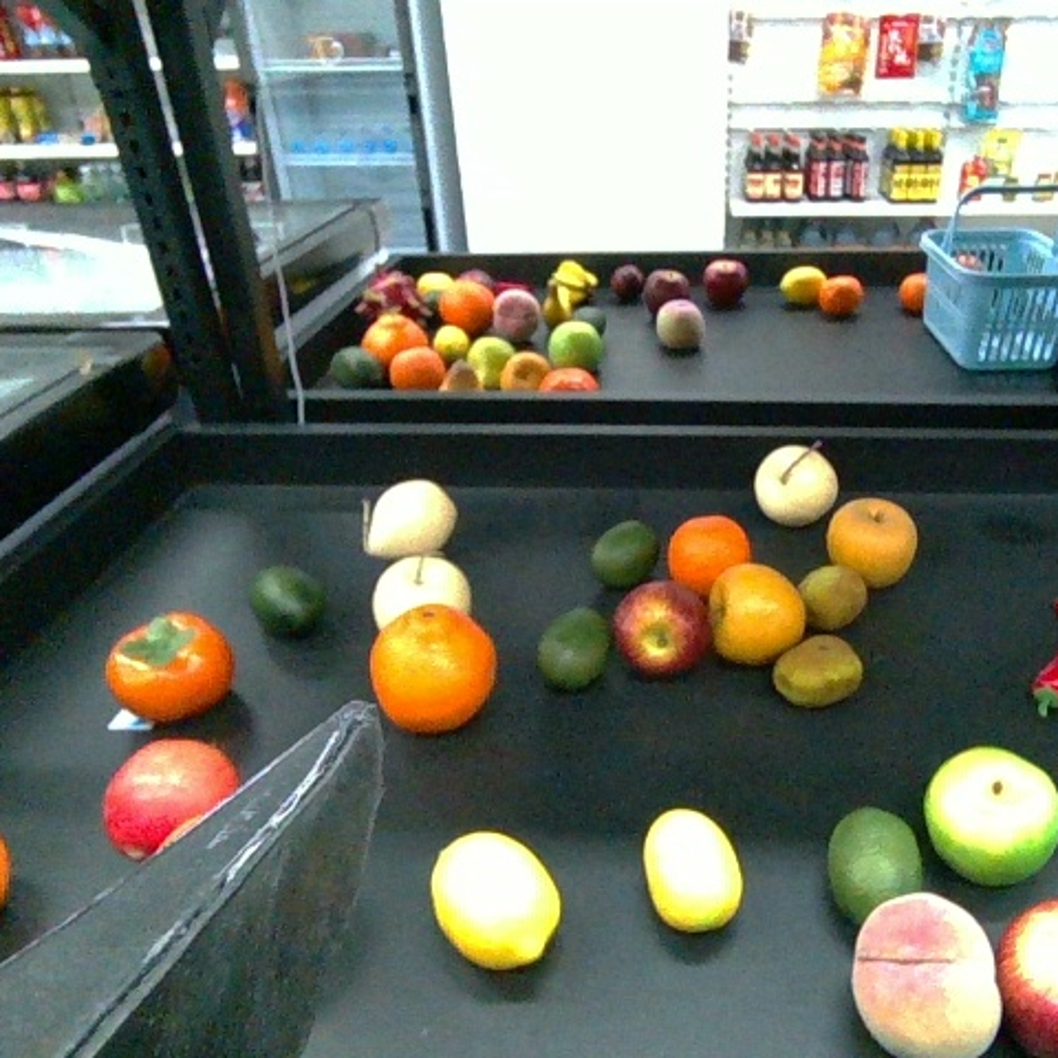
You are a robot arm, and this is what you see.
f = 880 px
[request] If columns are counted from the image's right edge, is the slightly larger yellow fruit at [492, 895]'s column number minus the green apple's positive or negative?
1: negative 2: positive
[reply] 2
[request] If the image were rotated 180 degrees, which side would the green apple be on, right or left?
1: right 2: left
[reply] 2
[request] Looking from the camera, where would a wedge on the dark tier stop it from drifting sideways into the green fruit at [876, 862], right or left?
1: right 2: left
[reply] 1
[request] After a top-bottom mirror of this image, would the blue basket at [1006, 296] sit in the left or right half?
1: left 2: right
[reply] 2
